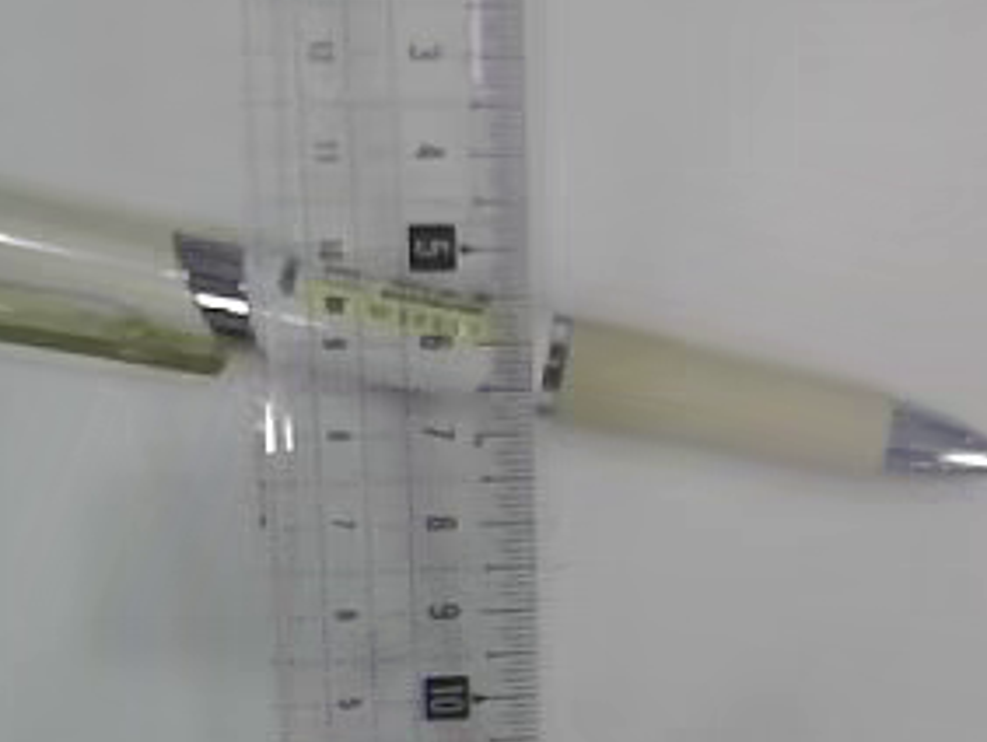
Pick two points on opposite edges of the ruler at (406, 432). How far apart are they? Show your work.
True size: about 2.9 cm
Opposite edges: (260, 440), (529, 427)
Size in pixels = sqrt((529 - 260)^2 + (440 - 427)^2) = 269 px
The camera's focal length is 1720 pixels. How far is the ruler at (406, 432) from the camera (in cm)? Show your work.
Depth = focal length * true size / size in pixels = 1720 * 2.9 / 269 = 18.5 cm
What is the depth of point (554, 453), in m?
0.198
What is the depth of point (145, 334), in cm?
18.5
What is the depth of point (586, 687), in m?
0.201
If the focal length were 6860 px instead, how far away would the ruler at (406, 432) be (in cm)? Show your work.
Depth = focal length * true size / size in pixels = 6860 * 2.9 / 269 = 74.0 cm
